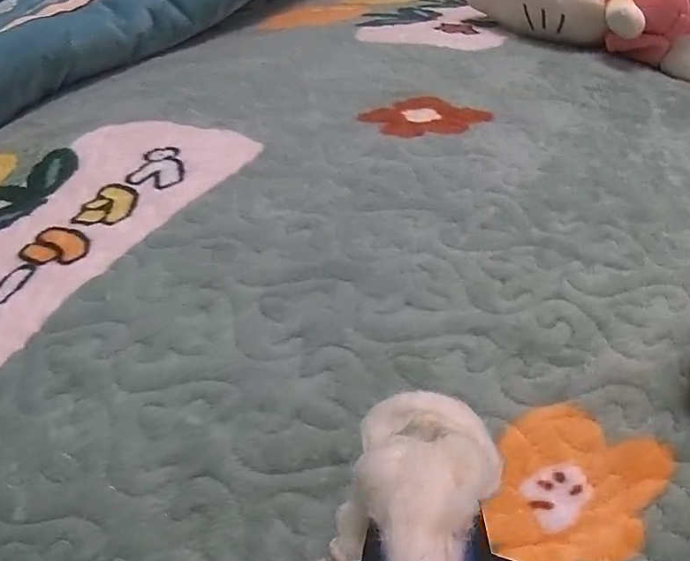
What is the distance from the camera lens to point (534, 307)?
22.0 cm

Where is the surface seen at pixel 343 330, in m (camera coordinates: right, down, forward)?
(-0.001, 0.020, 0.214)

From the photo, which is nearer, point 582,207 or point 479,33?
point 582,207

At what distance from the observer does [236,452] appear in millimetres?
174

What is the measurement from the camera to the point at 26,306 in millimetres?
238

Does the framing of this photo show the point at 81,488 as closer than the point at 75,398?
Yes

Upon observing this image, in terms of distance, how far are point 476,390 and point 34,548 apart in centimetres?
16.9

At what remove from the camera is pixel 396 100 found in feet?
1.265

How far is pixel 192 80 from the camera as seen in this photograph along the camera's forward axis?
448 millimetres

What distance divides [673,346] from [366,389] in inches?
5.12

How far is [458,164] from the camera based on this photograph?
1.020ft

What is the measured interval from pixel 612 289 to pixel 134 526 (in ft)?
0.712

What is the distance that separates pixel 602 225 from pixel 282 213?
16.5 cm

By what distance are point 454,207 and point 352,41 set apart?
316mm

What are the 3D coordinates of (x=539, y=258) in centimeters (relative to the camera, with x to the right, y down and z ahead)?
(9.0, -1.3, 24.4)

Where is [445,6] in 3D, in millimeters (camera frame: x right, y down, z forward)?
(113, -359, 631)

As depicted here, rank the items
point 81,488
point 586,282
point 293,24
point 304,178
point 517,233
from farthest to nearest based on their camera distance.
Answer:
point 293,24
point 304,178
point 517,233
point 586,282
point 81,488

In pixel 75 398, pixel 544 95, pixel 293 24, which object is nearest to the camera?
pixel 75 398

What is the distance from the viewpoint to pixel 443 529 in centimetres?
9.9

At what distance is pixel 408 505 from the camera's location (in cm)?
10.2

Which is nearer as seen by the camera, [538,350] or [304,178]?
[538,350]

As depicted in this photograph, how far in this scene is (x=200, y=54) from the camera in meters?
0.513

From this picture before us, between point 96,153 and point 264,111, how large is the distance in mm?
122
